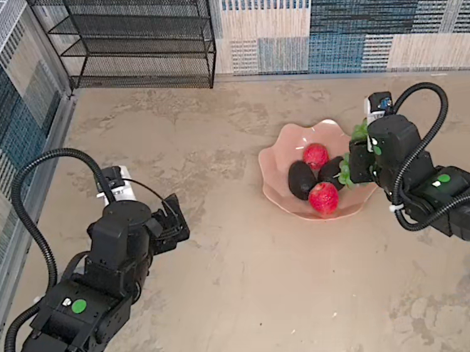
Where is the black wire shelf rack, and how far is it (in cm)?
(113, 22), 114.1 cm
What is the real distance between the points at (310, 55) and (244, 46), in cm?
17.3
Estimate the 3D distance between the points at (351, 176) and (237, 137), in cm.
42.4
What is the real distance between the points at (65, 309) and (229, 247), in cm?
44.9
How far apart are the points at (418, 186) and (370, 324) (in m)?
0.346
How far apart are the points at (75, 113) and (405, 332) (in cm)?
89.2
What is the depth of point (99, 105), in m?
1.190
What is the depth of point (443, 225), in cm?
61.0
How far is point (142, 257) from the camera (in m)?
0.585
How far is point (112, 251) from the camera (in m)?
0.542
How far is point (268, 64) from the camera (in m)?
1.249
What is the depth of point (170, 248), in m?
0.691
